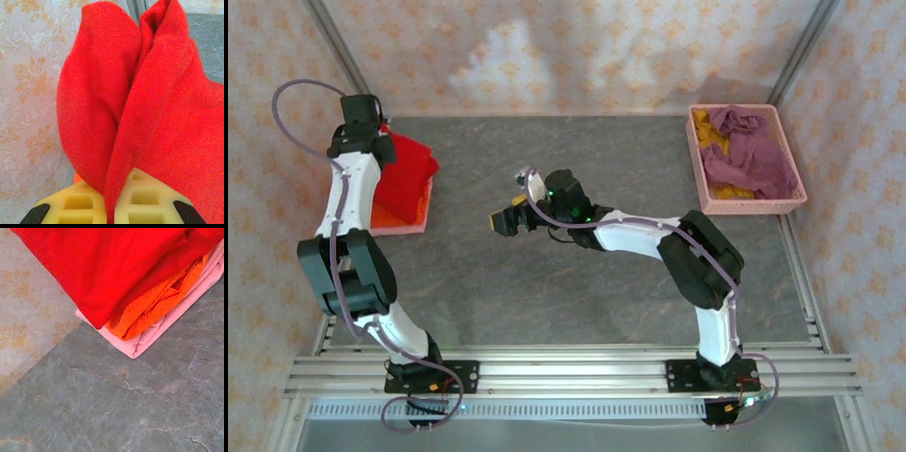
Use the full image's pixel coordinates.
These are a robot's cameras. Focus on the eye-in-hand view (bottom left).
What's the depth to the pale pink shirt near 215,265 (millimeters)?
About 342mm.

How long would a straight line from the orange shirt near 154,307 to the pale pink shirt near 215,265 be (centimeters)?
About 8.7cm.

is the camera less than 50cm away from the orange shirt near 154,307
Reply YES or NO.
YES.

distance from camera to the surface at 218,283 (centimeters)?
About 35.5cm.

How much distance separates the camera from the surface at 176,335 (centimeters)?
About 34.1cm.

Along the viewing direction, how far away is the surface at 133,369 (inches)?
About 13.7in.

